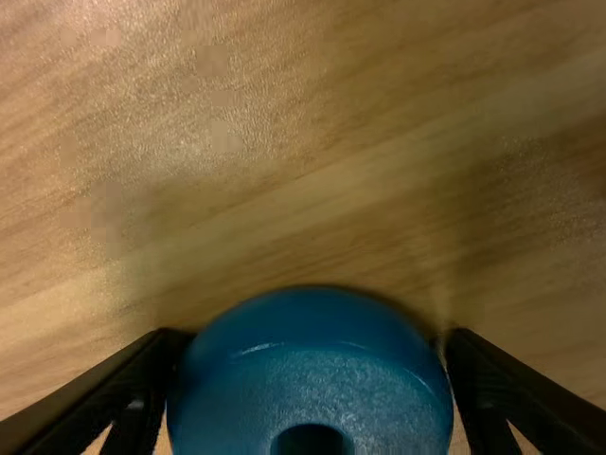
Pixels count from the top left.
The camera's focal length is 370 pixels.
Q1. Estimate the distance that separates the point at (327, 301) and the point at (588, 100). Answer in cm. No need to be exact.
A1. 7 centimetres

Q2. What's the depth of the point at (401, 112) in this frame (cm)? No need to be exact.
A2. 7 centimetres

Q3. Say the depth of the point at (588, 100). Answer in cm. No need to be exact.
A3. 7 centimetres

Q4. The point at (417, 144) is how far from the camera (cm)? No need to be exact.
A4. 8 centimetres

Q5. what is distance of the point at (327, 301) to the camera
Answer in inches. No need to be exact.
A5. 3 inches

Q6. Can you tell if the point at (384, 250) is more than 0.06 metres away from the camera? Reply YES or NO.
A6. YES

